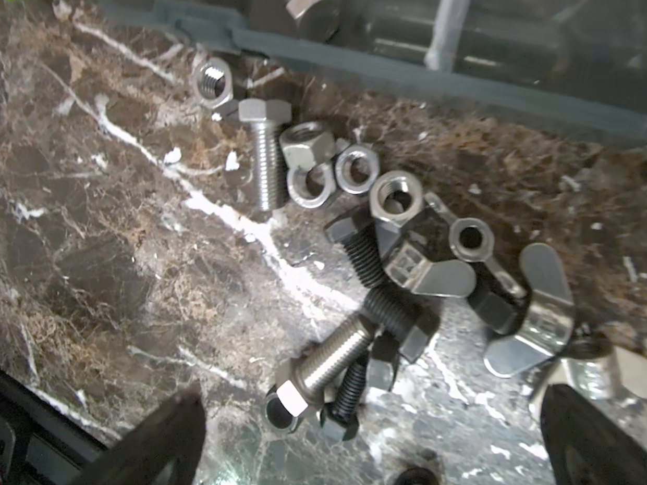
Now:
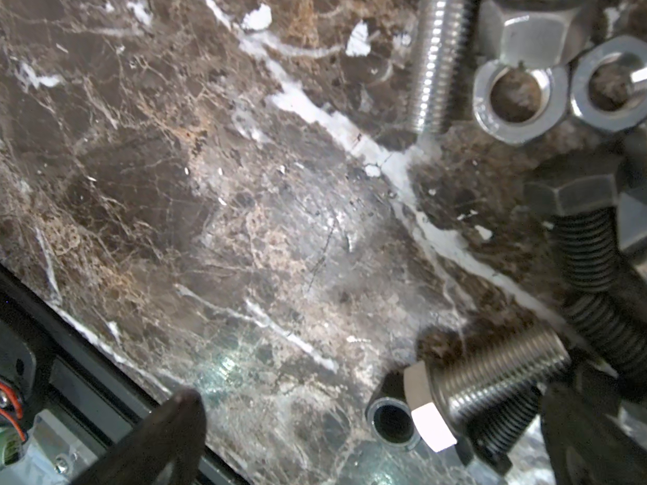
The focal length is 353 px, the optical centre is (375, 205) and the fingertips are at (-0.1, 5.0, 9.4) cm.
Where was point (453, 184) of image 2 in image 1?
[297, 238]
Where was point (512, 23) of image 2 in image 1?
[289, 148]
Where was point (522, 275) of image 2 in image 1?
[346, 288]
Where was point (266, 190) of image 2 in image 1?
[186, 263]
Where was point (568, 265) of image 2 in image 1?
[358, 274]
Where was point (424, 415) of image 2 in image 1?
[285, 393]
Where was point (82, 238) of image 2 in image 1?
[57, 325]
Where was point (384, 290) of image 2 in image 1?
[268, 317]
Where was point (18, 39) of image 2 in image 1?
[15, 188]
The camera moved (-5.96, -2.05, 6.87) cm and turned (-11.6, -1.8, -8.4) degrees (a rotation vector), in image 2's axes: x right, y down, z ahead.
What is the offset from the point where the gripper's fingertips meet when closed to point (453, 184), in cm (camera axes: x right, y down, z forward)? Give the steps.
Same point in image 1: (297, 238)
Lens distortion: small
Corrected for the turn = (297, 238) rotated by (11.6, 1.8, 8.4) degrees = (309, 156)
Parallax in x = 309 - 453 = -144 px
Pixels from centre = 309 - 375 = -66 px
Depth = (focal length * move right - pixels from centre * move ahead) / parallax = (353 * (-5.96) - (-66) * 6.87) / (-144) = (-2103.88 - (-453.42)) / (-144) = -1650.46 / (-144) = 11.5 cm
Right of the camera = (x - centre x) * depth / focal length = (453 - 375) * 11.5 / 353 = 2.5 cm
Down from the camera = (y - centre y) * depth / focal length = (184 - 205) * 11.5 / 353 = -0.7 cm
From the fingertips = (right, down, depth) - fingertips = (2.5, -0.7, 11.5) - (-0.1, 5.0, 9.4) = (2.6, -5.7, 2.1) cm
Between the fingers? no
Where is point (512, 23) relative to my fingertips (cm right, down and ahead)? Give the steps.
Same point in image 1: (289, 148)
Lens distortion: small
Corrected for the turn = (289, 148) rotated by (11.6, 1.8, 8.4) degrees = (311, 60)
Parallax in x = 311 - 512 = -201 px
Pixels from centre = 311 - 375 = -64 px
Depth = (focal length * move right - pixels from centre * move ahead) / parallax = (353 * (-5.96) - (-64) * 6.87) / (-201) = (-2103.88 - (-439.68)) / (-201) = -1664.2 / (-201) = 8.3 cm
Right of the camera: about 3.2 cm
Down from the camera: about -4.0 cm
From the fingertips = (right, down, depth) - fingertips = (3.2, -4.0, 8.3) - (-0.1, 5.0, 9.4) = (3.3, -9.0, -1.1) cm
Between the fingers? no
